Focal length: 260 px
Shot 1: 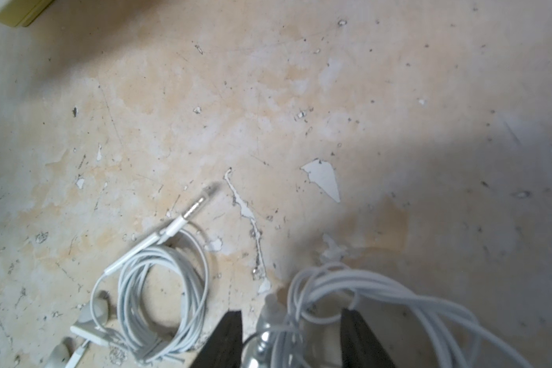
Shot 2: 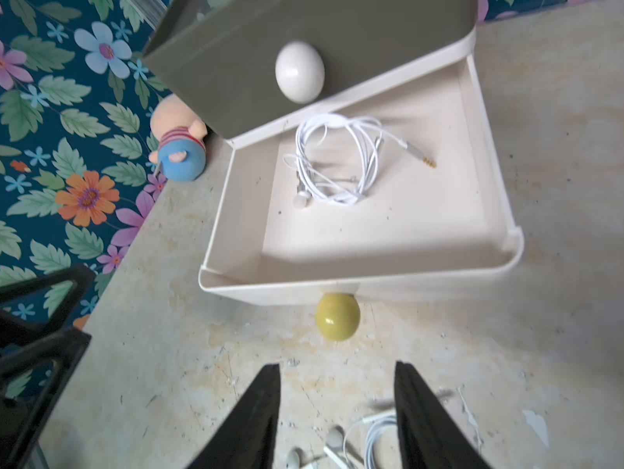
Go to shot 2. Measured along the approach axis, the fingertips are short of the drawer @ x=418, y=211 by 11.0 cm.
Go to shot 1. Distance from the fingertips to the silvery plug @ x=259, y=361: 2.9 cm.
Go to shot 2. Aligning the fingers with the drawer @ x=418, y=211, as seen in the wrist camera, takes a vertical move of 1.4 cm up.
